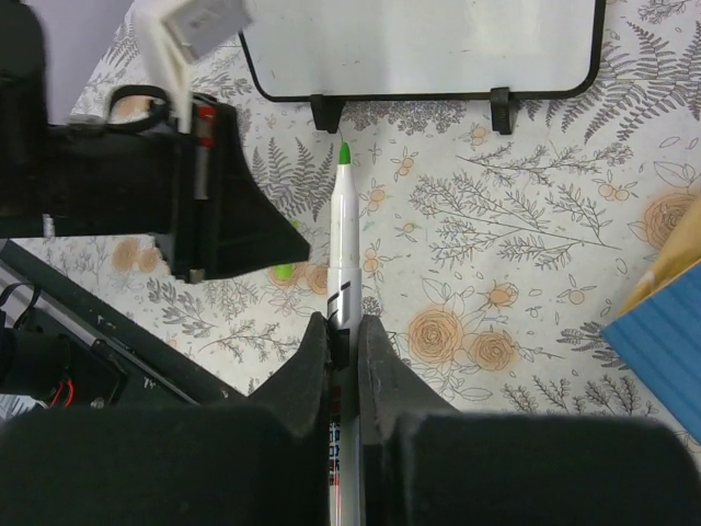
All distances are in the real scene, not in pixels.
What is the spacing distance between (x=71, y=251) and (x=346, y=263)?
0.540 meters

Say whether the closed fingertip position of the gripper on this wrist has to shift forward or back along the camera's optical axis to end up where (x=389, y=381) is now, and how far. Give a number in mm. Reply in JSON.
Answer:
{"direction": "back", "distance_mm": 58}

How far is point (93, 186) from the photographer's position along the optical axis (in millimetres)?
224

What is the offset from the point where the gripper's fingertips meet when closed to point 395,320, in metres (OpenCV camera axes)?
(0.034, 0.023, 0.205)

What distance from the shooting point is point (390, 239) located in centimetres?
37.7

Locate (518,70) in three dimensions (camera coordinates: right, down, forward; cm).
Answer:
(11.6, -13.2, 32.5)

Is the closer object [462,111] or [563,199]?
[563,199]

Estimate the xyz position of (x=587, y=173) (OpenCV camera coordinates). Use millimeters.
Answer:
(164, -62, 326)

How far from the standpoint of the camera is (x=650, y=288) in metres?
0.270

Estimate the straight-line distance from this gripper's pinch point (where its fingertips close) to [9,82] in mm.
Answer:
137

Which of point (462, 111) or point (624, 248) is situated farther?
point (462, 111)

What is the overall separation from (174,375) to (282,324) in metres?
0.120

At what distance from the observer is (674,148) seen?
12.06 inches

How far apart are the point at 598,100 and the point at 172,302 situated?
403 millimetres

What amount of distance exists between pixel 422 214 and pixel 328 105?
0.134 meters

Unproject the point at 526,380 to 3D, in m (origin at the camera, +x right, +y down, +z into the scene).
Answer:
(0.113, 0.076, 0.303)

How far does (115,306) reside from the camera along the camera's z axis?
49.5 centimetres

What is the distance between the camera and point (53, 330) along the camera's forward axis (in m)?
0.517

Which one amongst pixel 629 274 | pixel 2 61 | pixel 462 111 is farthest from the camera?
pixel 462 111

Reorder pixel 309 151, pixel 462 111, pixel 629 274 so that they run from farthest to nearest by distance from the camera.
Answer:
pixel 309 151, pixel 462 111, pixel 629 274

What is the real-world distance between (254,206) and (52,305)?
1.266 ft

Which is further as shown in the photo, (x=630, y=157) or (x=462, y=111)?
(x=462, y=111)

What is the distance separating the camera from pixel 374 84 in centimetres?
38.9

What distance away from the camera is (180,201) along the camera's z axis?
0.241 meters

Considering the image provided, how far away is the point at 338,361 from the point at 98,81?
707 millimetres

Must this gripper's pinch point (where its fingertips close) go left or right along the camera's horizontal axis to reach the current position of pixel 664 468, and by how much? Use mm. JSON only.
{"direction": "right", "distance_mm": 21}

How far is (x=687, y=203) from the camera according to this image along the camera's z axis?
29.3cm
